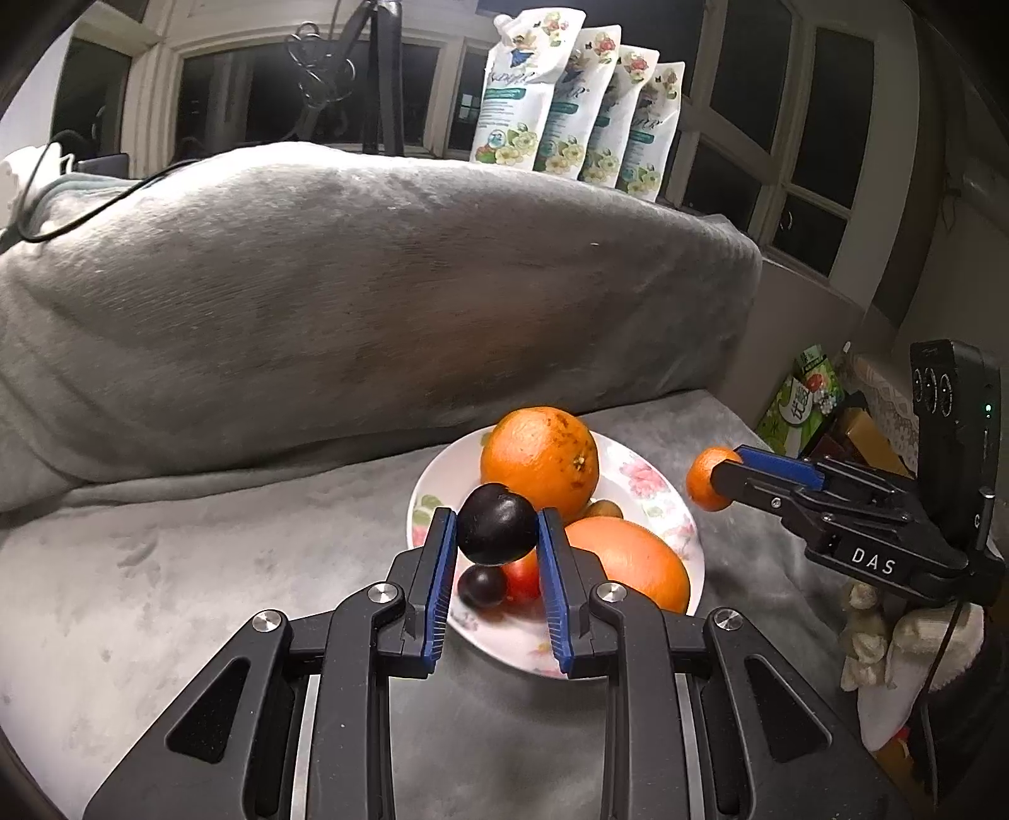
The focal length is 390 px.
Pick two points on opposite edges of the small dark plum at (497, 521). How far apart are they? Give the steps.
Actual span ≈ 2.6 cm
Opposite edges: (497, 483), (497, 565)
Span in pixels = 565 − 483 = 82 px
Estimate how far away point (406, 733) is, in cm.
13.3
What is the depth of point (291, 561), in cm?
19.1
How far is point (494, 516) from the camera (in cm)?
11.2
